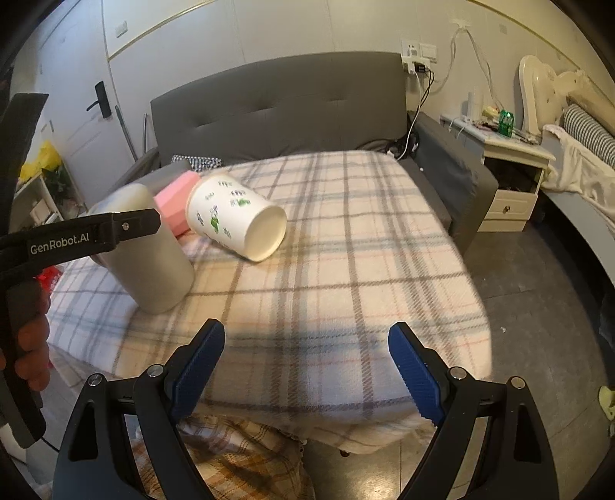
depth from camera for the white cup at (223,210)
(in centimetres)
About 18.7 centimetres

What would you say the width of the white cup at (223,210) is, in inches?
About 2.1 inches

